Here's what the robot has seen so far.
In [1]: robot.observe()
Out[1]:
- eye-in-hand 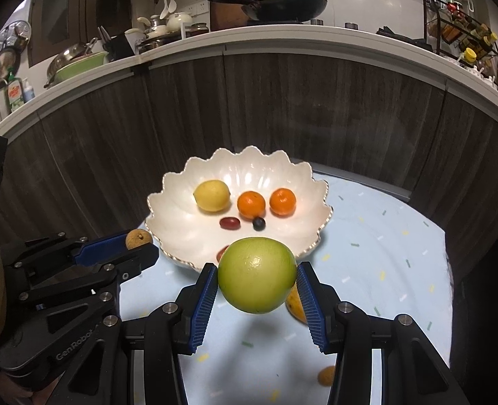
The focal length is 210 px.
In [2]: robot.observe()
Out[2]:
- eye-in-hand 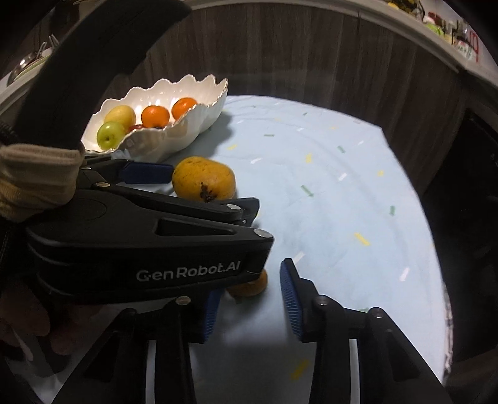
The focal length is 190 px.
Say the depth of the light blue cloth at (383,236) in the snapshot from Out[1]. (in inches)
12.0 inches
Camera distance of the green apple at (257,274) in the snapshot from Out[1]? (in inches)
4.0 inches
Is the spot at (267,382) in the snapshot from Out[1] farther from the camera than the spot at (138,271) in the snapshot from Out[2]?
Yes
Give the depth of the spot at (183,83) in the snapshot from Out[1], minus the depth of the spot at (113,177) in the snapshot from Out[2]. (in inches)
19.5 inches
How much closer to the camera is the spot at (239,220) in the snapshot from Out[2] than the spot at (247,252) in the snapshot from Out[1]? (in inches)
0.9 inches
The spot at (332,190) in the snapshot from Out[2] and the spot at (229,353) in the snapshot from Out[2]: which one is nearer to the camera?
The spot at (229,353) in the snapshot from Out[2]
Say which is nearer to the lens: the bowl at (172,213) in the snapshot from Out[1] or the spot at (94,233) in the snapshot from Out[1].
The bowl at (172,213) in the snapshot from Out[1]
